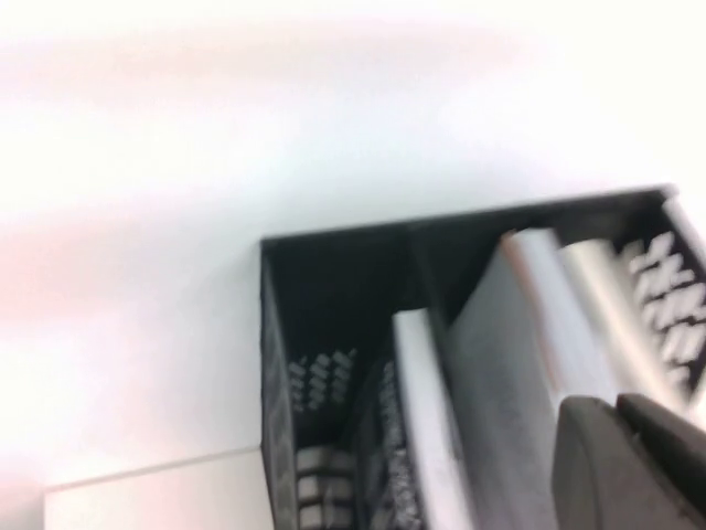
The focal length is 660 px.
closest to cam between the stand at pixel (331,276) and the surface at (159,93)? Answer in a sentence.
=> The nearer one is the surface at (159,93).
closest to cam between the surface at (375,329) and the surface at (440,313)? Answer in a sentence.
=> The nearer one is the surface at (440,313).
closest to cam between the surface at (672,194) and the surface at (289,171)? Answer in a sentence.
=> The nearer one is the surface at (289,171).
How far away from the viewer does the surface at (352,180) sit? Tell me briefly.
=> 0.326 meters.
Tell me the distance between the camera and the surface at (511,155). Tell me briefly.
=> About 0.339 meters from the camera.
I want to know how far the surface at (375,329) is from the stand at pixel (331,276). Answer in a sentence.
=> It comes to 0.075 meters.
